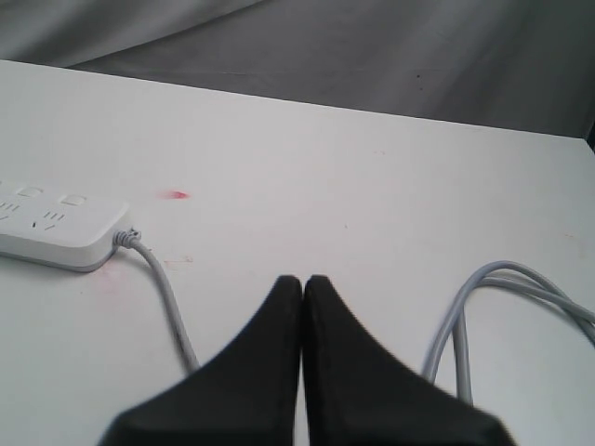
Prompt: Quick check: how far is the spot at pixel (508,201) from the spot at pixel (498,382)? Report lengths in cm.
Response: 24.8 cm

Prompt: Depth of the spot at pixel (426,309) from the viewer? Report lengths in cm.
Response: 36.2 cm

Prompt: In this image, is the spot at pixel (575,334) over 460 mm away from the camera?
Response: No

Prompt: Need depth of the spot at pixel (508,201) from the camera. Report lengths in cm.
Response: 50.6 cm

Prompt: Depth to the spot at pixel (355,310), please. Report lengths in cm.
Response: 35.5 cm

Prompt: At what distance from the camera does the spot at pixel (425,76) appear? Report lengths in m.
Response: 1.223 m

